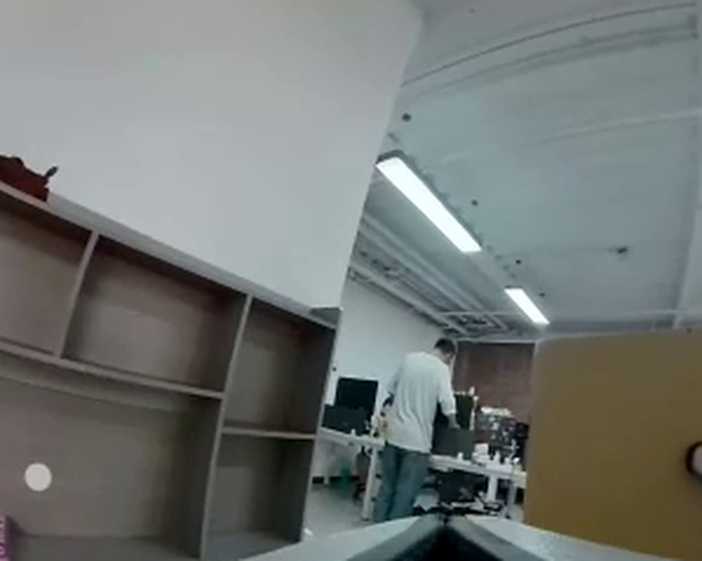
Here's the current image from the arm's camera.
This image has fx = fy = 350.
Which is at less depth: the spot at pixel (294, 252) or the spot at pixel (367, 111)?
The spot at pixel (294, 252).

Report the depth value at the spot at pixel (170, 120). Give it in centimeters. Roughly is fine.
79 cm.

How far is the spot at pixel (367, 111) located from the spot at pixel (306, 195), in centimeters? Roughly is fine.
45 cm.

